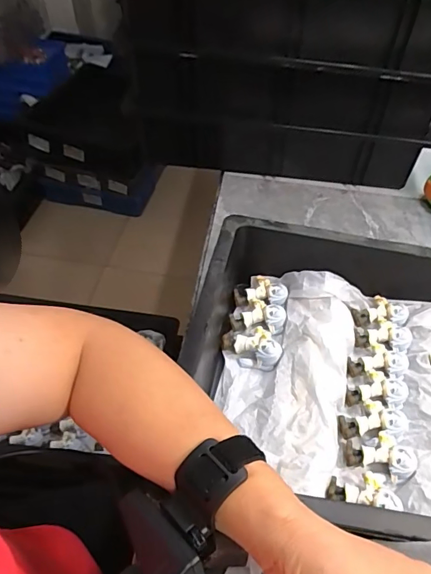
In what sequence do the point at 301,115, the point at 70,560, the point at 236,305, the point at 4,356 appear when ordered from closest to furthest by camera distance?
the point at 4,356, the point at 70,560, the point at 236,305, the point at 301,115

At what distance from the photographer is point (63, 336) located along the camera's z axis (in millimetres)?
295

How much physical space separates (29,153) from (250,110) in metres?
2.073

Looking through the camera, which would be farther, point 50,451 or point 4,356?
point 50,451

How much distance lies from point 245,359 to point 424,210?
401mm

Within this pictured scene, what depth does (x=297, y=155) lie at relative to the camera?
696 mm

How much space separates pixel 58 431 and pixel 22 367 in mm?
531

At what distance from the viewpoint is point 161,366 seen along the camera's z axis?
0.968ft

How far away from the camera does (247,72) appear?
0.623 metres

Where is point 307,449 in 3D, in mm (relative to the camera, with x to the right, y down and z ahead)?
(81, 144, 360)

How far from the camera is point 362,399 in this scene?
15.88 inches

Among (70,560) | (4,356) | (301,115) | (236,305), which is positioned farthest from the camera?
(301,115)

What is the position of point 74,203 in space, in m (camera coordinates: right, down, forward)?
(-0.744, -0.416, 2.548)

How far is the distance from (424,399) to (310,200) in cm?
37.1

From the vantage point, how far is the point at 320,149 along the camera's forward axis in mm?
673

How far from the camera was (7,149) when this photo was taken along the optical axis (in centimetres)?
249.0

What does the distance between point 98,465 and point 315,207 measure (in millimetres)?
492

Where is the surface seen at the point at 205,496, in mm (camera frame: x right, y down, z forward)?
(-5, 118, 231)

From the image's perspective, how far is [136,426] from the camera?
268 mm

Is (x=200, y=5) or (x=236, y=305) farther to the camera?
(x=200, y=5)

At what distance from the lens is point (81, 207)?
2.540 meters

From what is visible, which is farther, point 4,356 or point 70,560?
point 70,560

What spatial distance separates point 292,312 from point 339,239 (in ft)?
0.300
